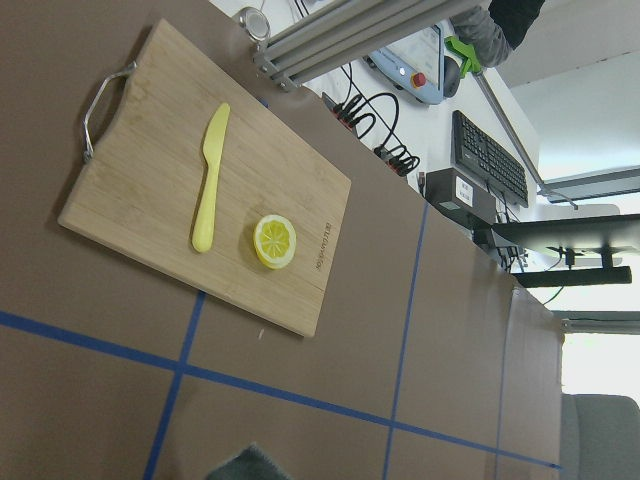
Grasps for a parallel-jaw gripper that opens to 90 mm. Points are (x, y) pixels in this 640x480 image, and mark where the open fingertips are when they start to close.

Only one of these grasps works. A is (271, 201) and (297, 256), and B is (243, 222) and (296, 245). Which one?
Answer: B

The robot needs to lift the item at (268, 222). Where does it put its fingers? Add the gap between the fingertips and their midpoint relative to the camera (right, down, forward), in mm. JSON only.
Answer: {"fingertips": [[264, 208], [274, 277]], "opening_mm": 84, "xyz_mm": [-62, 0, 560]}

